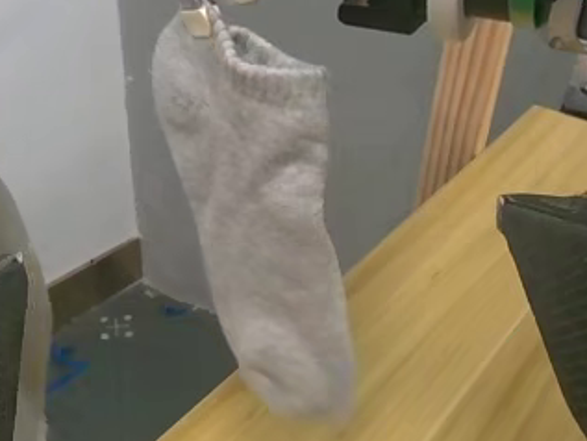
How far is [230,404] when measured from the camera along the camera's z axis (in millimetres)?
362

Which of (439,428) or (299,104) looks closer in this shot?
(299,104)

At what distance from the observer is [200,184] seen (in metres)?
0.29

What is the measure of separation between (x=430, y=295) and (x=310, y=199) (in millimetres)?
194

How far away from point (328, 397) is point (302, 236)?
0.08 metres

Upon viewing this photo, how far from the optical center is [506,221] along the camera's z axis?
0.370ft

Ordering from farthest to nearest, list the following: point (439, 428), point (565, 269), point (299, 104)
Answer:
point (439, 428), point (299, 104), point (565, 269)

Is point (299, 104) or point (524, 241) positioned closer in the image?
point (524, 241)

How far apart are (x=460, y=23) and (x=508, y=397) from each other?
20.9 cm

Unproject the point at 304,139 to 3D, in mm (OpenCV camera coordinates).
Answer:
(4, -27, 251)

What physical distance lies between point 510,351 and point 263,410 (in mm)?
139

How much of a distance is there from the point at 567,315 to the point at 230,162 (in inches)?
7.52

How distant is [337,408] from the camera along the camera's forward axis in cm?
31.5

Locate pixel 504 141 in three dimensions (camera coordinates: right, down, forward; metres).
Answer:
(0.158, -0.059, 0.576)

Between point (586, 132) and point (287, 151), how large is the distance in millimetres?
410

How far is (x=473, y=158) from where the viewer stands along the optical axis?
55.6 centimetres

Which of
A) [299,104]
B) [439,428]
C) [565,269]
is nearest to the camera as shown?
[565,269]

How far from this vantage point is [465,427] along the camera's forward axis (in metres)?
0.36

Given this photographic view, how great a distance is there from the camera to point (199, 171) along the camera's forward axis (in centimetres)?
28.8

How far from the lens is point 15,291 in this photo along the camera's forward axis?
99mm

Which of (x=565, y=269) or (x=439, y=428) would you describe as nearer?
(x=565, y=269)

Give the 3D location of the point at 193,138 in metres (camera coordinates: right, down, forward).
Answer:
(-0.038, -0.031, 0.279)

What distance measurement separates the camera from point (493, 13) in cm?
24.5
